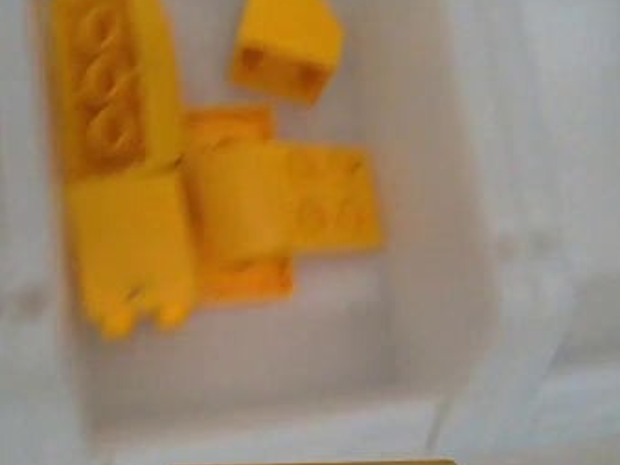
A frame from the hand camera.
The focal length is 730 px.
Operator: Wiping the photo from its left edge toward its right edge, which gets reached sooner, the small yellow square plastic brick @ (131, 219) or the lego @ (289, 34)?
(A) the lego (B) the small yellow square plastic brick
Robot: B
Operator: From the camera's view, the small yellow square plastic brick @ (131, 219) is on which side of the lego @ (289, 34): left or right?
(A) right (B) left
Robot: B
